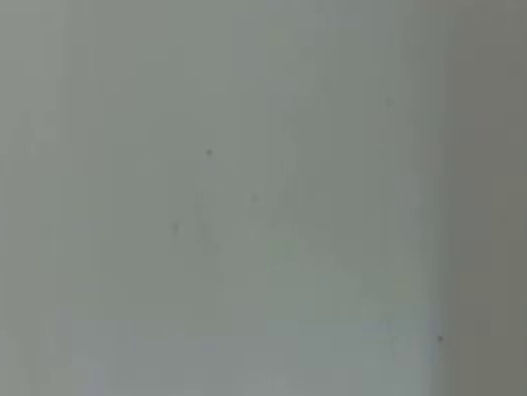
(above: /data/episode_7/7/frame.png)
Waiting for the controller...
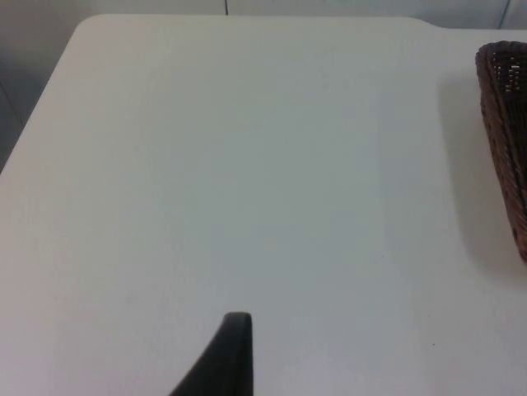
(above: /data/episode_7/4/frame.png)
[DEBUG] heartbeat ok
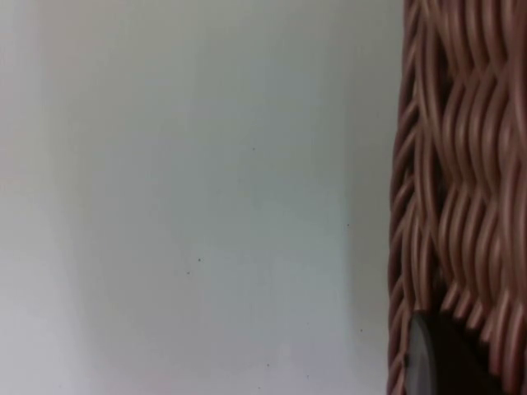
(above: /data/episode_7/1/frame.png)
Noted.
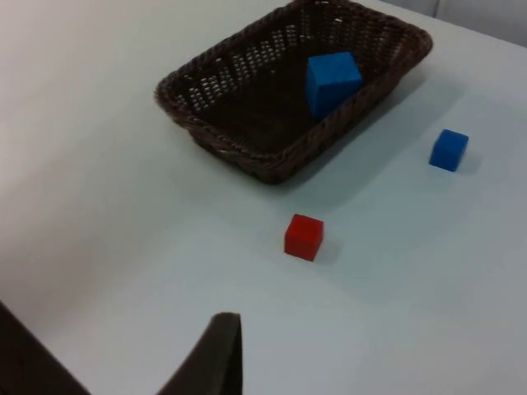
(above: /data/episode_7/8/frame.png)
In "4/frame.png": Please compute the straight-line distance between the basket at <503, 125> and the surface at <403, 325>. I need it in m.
about 0.217 m
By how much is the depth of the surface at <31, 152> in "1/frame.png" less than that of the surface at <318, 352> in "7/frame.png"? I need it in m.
0.047 m
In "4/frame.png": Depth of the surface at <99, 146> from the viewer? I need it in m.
about 0.564 m
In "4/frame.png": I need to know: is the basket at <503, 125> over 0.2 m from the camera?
yes
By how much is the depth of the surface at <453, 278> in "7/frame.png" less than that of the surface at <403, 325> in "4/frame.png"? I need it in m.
0.148 m
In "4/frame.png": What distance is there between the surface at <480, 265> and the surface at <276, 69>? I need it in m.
about 0.352 m
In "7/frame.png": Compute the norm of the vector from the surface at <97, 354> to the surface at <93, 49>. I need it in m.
about 0.060 m
